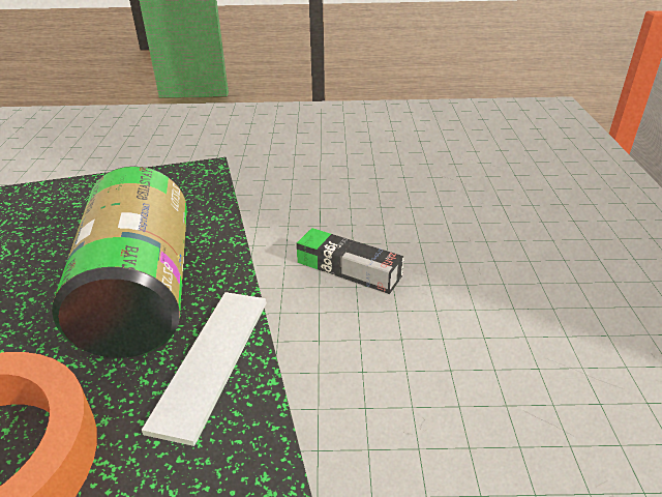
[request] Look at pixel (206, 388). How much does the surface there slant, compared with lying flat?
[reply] roughly 0°
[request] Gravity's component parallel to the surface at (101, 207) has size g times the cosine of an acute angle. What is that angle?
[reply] roughly 71°
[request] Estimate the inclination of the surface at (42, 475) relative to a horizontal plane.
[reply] roughly 1°
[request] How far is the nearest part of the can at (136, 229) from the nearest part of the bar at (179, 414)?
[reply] roughly 0.013 metres
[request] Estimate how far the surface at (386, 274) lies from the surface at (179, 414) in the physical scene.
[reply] roughly 0.152 metres
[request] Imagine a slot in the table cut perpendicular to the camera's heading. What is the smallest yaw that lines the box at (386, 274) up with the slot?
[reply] roughly 29°
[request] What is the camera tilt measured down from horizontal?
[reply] roughly 36°
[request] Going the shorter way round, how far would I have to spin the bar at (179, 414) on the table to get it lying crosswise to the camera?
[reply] roughly 76°
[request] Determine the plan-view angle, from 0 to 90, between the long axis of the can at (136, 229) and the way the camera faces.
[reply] roughly 9°
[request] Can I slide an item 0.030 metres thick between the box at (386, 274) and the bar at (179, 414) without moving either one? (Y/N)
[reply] Y
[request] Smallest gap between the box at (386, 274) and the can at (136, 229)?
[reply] roughly 0.075 metres
